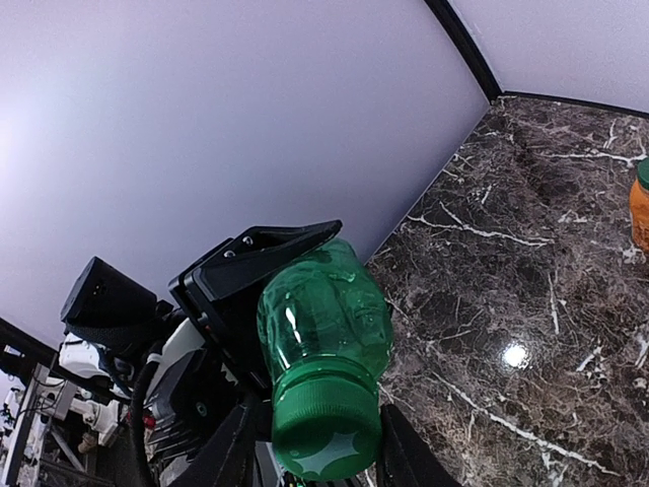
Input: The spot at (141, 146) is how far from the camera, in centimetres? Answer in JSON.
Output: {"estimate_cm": 47.8}
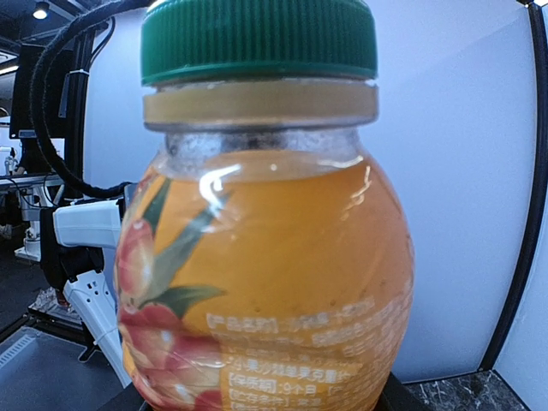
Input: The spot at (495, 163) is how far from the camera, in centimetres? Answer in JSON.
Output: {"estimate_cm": 48.6}
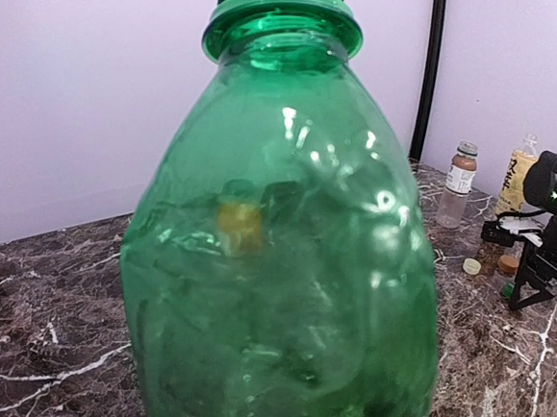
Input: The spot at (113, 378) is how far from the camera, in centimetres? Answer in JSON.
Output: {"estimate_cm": 28.1}
